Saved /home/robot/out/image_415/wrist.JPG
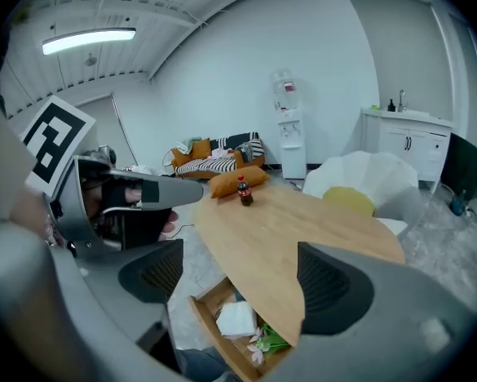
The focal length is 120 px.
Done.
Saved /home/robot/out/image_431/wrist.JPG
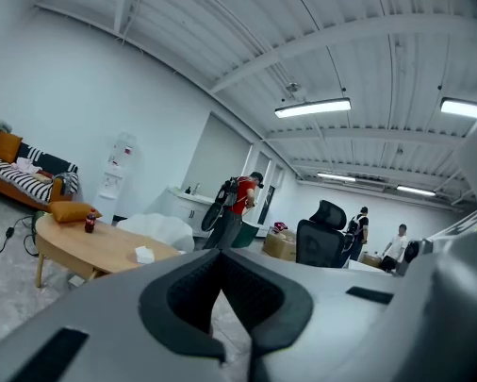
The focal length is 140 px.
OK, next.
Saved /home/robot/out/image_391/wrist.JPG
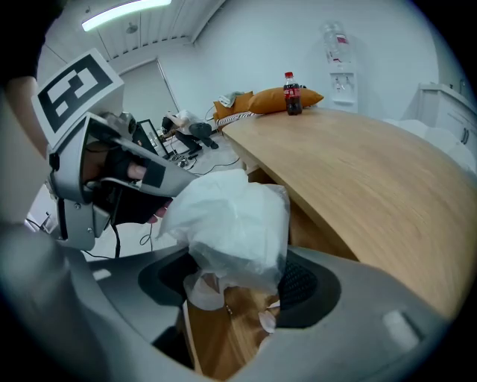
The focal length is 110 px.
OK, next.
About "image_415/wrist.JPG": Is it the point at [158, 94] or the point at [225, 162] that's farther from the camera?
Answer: The point at [158, 94].
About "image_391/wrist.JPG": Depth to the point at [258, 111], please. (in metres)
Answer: ~0.47 m.
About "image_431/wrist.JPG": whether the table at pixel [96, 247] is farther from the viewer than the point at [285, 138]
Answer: No.
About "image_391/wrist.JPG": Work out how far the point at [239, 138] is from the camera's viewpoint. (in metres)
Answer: ~0.28 m.
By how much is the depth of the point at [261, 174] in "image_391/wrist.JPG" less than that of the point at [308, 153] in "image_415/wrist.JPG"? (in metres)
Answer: 1.27 m.
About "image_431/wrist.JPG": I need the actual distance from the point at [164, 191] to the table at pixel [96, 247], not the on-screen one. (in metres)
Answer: ~1.74 m.
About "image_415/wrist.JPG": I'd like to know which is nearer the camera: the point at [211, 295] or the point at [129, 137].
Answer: The point at [211, 295].
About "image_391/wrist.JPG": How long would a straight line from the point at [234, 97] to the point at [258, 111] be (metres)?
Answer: ~1.96 m.
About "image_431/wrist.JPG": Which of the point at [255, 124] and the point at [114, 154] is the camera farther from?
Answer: The point at [255, 124].
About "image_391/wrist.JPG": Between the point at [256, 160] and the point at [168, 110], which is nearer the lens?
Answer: The point at [256, 160].
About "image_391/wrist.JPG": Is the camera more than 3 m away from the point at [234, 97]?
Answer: No.
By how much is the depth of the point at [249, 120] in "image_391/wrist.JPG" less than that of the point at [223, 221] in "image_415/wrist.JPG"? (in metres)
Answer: 0.09 m.
